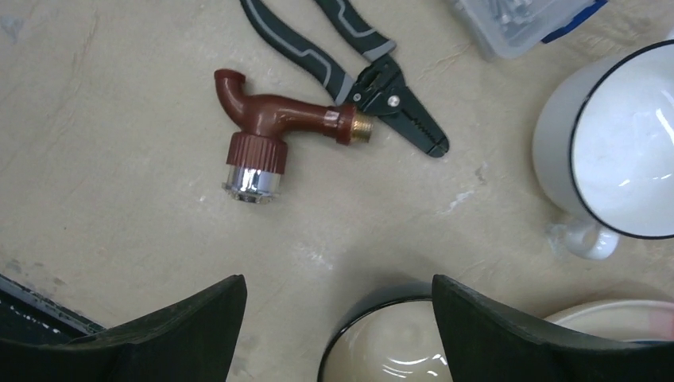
To place the round cream ceramic plate located at [621, 320] at the pliers located at [380, 95], which direction across the image would it travel, left or right?
(a) left
(b) right
Answer:
(a)
Image-space vertical direction needed to move the pliers located at [380, 95] onto the round cream ceramic plate located at [621, 320]: up or down?
(a) up
(b) down
Answer:
(b)
